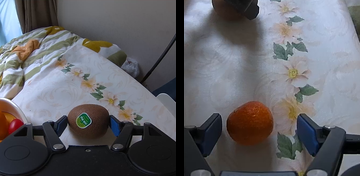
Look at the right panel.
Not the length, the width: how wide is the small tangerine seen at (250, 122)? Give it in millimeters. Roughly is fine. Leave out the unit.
32

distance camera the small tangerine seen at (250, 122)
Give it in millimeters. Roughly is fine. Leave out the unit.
122

